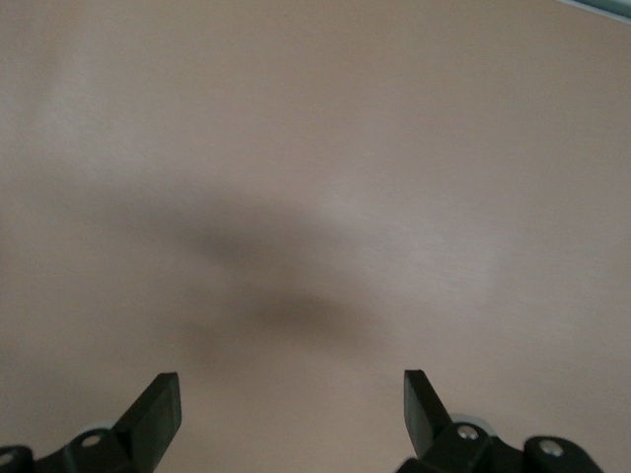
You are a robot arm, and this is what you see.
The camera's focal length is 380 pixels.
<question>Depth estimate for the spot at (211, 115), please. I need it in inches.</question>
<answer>Around 11.0 inches</answer>
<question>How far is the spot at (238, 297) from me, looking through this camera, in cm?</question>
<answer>Around 27.6 centimetres</answer>
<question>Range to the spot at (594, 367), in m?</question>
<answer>Around 0.260 metres</answer>
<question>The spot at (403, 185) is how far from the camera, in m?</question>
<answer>Around 0.270 metres</answer>
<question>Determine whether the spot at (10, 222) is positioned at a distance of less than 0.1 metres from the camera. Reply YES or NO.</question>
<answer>NO</answer>
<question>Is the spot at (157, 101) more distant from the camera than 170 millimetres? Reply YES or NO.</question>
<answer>YES</answer>
